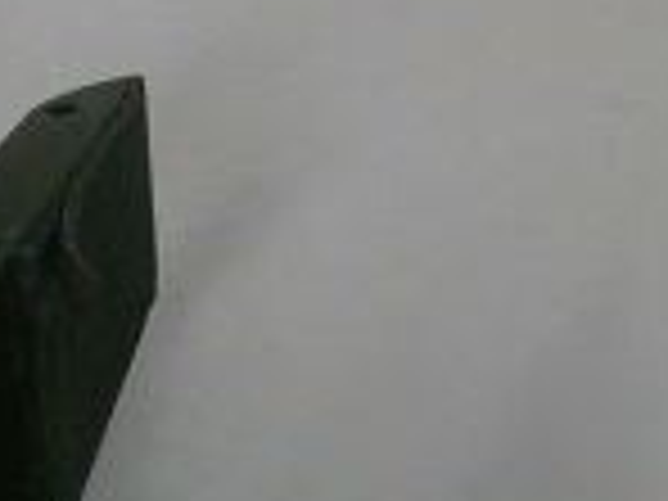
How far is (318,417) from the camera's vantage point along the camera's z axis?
156 mm

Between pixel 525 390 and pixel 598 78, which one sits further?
pixel 598 78

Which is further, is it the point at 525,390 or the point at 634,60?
the point at 634,60

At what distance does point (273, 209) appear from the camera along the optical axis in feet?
0.536

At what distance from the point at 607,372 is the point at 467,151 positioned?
4.8 centimetres

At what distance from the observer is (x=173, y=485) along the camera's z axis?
5.68 inches

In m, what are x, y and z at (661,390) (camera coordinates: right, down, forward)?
(0.061, 0.026, 0.184)

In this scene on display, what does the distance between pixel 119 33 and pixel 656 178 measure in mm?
111

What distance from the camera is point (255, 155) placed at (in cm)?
16.5

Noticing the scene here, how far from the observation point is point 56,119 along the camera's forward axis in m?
0.093

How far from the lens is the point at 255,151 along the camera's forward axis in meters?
0.165

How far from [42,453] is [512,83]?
139 millimetres

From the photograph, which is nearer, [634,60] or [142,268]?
[142,268]

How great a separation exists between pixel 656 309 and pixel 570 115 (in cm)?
4.2

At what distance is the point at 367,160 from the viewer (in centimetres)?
17.4

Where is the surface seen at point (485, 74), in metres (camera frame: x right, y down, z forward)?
(0.030, -0.035, 0.191)

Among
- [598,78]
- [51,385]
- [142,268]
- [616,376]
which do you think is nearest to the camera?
[51,385]

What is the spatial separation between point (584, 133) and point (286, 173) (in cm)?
6.7

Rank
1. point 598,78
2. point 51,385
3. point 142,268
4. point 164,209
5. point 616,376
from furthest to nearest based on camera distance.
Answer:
point 598,78
point 616,376
point 164,209
point 142,268
point 51,385

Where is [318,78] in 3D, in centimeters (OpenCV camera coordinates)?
(-0.3, -3.1, 17.5)

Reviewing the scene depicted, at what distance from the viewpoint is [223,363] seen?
0.500 feet

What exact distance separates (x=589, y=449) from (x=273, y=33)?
9.2cm

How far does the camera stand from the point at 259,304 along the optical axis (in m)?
0.158
